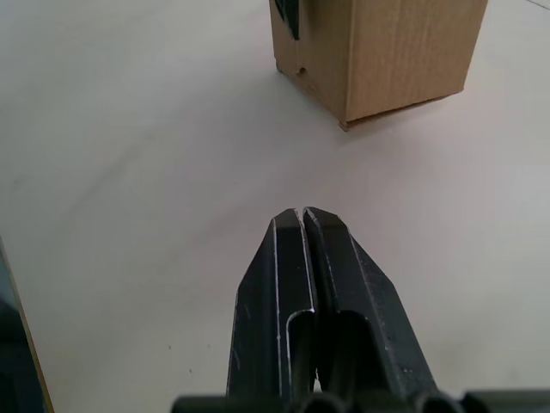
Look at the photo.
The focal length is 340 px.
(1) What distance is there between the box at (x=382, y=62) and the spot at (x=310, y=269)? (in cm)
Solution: 14.2 cm.
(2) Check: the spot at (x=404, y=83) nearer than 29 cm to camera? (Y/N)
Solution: Y.
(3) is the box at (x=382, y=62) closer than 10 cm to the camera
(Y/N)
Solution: N.
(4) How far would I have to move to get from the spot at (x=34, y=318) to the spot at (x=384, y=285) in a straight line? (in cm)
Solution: 17.6 cm.
